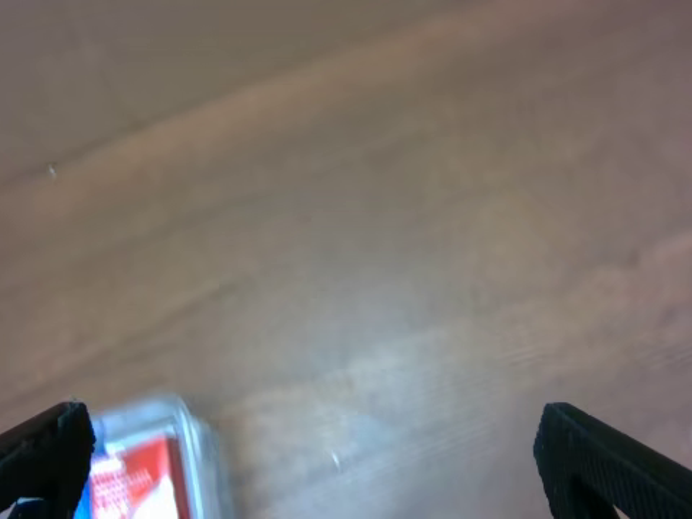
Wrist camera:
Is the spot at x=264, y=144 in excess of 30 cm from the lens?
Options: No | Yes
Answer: Yes
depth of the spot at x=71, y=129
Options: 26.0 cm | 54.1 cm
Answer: 54.1 cm
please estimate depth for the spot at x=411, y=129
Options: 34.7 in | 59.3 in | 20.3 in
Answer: 20.3 in
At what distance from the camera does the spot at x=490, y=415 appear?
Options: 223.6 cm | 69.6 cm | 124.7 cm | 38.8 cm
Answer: 38.8 cm
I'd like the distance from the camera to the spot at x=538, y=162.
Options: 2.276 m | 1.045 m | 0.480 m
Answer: 0.480 m
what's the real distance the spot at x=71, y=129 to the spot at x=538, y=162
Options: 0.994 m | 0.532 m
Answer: 0.532 m
